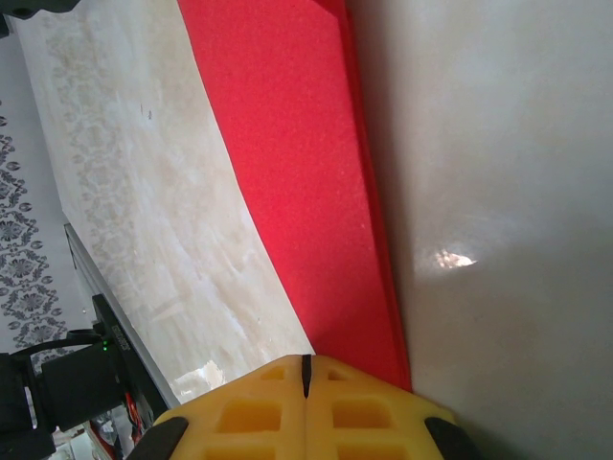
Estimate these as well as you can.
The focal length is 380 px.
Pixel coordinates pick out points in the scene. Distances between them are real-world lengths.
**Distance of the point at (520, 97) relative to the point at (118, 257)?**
296 mm

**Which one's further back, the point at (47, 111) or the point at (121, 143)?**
the point at (47, 111)

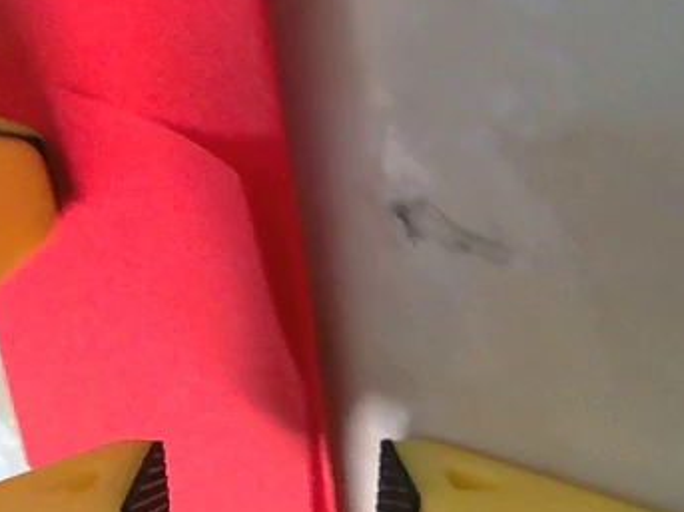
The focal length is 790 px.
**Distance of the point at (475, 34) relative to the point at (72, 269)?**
84 mm

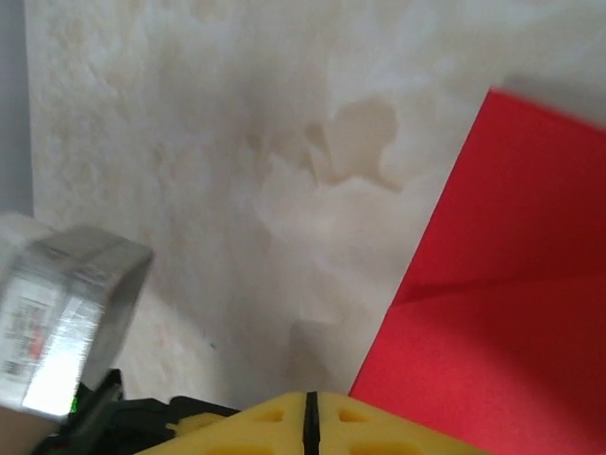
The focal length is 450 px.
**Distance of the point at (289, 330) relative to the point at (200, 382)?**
88 mm

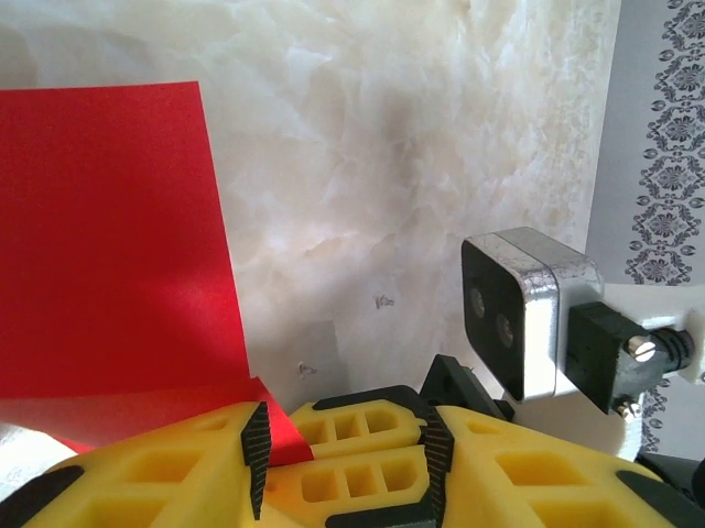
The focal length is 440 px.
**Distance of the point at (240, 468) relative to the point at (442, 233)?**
181 mm

